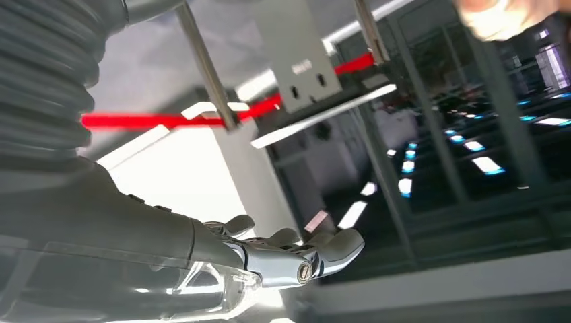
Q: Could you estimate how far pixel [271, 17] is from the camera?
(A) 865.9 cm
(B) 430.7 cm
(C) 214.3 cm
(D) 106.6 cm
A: D
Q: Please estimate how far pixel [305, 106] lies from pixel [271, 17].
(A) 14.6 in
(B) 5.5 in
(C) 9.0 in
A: A
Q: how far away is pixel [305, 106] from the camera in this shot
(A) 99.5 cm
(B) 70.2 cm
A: A
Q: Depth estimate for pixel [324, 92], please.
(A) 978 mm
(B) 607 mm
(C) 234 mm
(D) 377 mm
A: A
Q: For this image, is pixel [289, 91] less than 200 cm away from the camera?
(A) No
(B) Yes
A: B
